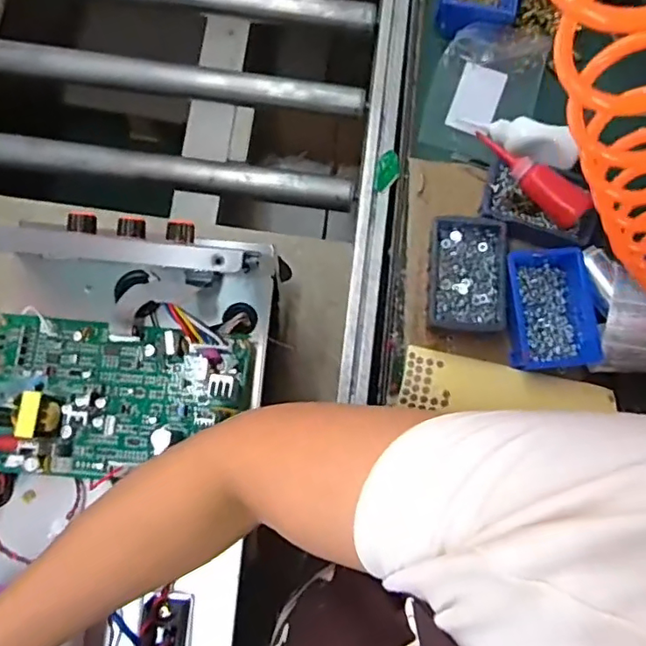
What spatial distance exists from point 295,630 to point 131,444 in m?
0.21

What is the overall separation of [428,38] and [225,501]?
76.0 centimetres

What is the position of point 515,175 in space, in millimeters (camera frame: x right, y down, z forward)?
(248, -190, 728)

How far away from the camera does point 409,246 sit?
76.1 centimetres

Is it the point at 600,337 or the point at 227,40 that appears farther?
the point at 227,40

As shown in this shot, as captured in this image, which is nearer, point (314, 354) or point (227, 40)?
point (314, 354)

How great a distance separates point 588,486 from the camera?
17.6 cm

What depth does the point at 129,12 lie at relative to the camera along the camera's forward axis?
1379 mm

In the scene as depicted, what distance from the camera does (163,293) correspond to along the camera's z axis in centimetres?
45.5

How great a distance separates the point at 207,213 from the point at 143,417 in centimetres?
64.0

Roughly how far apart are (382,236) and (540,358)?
26.4 cm

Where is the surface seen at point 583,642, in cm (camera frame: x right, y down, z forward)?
(7.5, 9.2, 16.2)

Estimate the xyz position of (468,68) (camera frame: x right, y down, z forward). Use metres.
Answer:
(0.211, -0.368, 0.815)

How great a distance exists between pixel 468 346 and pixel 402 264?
13.9cm

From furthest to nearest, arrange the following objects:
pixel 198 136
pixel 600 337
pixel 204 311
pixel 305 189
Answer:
pixel 198 136 > pixel 305 189 > pixel 600 337 > pixel 204 311

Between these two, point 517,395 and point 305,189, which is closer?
point 517,395

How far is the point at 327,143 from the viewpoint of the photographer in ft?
4.62

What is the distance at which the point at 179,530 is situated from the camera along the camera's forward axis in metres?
0.33

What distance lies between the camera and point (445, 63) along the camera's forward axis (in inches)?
32.00

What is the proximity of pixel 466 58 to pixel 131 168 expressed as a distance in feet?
1.65

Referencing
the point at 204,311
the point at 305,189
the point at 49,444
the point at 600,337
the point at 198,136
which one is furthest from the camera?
the point at 198,136

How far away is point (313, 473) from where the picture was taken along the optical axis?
0.27 metres

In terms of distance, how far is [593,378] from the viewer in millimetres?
755
